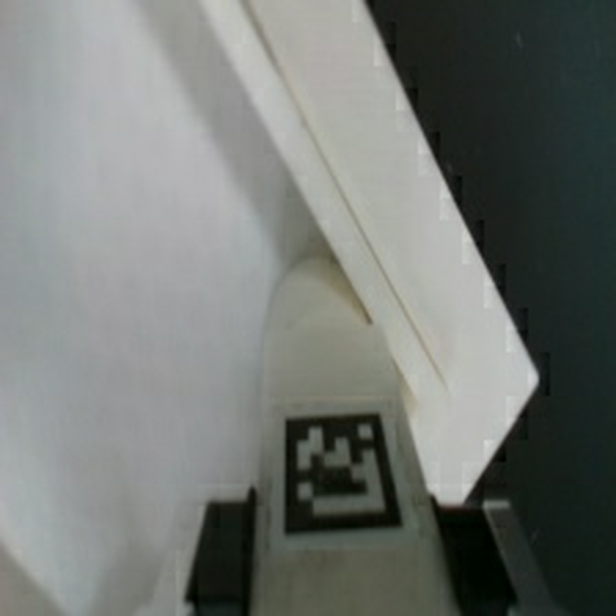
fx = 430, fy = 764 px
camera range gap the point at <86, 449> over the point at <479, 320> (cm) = 2.3
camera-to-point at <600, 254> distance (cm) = 15.4
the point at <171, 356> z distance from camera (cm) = 14.3
